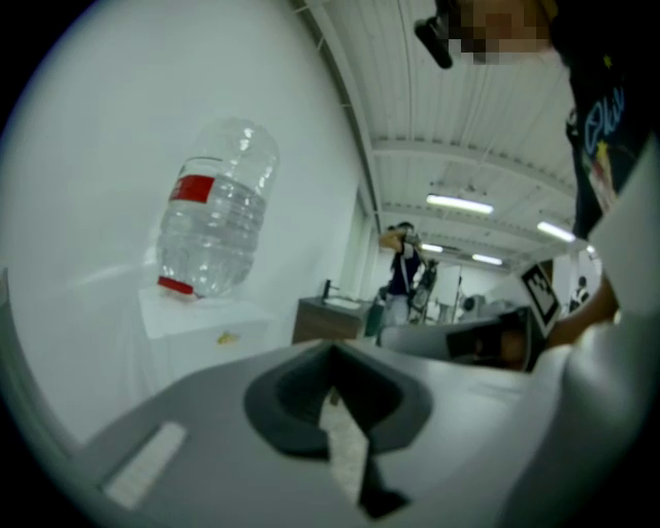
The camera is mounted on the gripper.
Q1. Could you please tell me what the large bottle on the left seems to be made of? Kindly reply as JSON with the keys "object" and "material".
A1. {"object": "bottle", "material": "clear plastic"}

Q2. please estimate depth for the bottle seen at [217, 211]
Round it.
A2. 26 centimetres

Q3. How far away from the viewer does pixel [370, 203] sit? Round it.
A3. 316 centimetres

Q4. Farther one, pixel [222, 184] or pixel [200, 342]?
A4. pixel [222, 184]

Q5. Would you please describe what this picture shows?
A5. A fisheye view of a bright white room shows a large clear bottle resting on a white surface at the left, a dark gripper part in the foreground, and people further back and at the right under ceiling lights.

